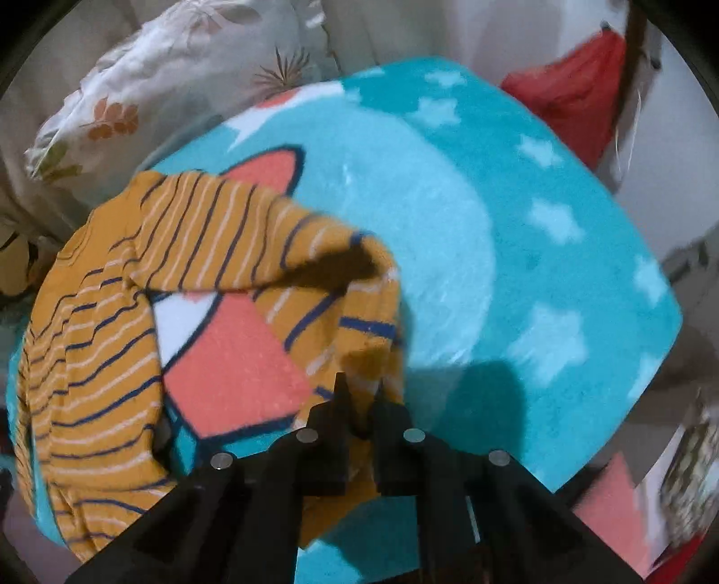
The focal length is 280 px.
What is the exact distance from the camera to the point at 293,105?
30.3 centimetres

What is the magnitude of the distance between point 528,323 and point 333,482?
0.189 meters

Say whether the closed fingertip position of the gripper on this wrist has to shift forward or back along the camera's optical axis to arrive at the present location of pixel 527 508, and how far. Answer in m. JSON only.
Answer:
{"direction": "back", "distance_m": 0.083}

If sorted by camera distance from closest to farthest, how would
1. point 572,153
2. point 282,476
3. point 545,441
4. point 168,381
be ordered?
1. point 282,476
2. point 545,441
3. point 168,381
4. point 572,153

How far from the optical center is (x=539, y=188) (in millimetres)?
230

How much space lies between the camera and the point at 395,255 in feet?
0.706

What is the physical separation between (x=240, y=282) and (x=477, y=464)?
20.5cm

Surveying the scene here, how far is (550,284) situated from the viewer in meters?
0.195

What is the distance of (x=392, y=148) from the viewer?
0.256 metres

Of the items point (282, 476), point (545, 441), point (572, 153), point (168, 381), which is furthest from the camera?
point (572, 153)

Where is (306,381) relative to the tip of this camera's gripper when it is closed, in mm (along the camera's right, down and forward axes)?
(-36, 16, 60)

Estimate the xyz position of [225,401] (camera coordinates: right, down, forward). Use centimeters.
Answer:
(-10.2, 7.3, 19.1)

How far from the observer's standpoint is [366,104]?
28.9 centimetres

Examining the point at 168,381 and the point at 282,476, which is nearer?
the point at 282,476

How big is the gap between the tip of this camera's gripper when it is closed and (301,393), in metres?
0.074

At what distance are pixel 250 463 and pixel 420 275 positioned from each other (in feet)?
0.580

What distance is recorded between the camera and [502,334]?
0.186 m

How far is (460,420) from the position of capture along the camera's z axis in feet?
0.557

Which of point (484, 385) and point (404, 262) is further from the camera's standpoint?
point (404, 262)

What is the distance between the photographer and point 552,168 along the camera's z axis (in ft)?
0.791

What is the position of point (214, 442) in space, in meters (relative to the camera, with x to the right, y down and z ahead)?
(-0.112, 0.107, 0.180)

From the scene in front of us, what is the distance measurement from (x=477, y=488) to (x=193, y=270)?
26.0 centimetres

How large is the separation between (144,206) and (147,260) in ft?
0.291

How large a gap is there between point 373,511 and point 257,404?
0.115 m

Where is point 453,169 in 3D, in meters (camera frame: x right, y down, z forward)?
(0.098, -0.139, 0.242)

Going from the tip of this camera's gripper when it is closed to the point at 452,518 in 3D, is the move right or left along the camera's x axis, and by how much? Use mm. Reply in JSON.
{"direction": "right", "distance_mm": 20}

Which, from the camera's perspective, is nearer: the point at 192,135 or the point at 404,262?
the point at 404,262
